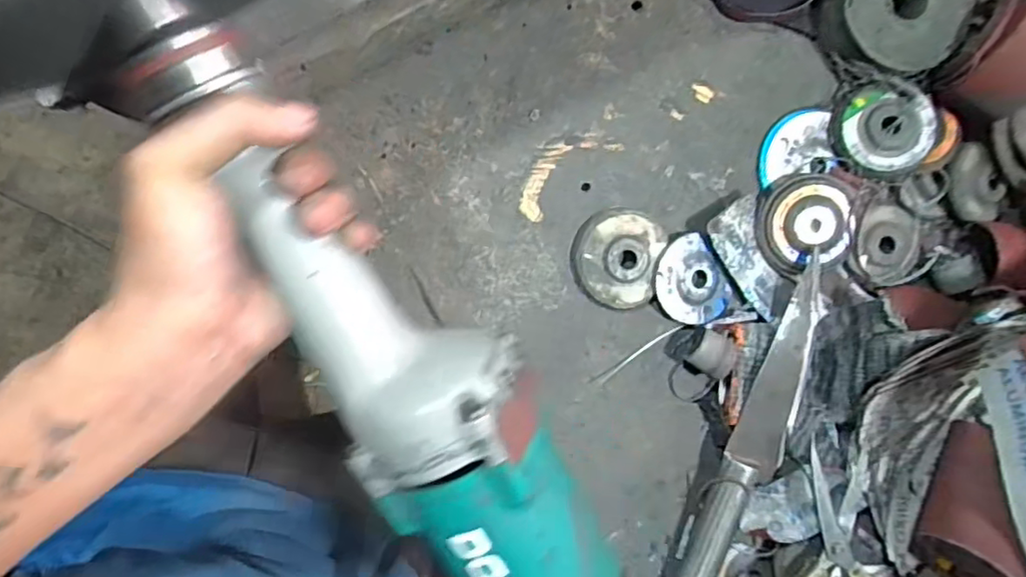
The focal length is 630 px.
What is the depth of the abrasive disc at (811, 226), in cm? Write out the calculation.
Opposite edges: (791, 176), (791, 278)
True span: about 8.5 cm
Span in pixels = 278 - 176 = 102 px
Distance = focal length * true span / span in pixels = 630 * 8.5 / 102 = 52.5 cm
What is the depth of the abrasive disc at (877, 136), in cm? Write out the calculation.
Opposite edges: (828, 131), (940, 131)
True span: about 9.3 cm
Span in pixels = 940 - 828 = 112 px
Distance = focal length * true span / span in pixels = 630 * 9.3 / 112 = 52.3 cm
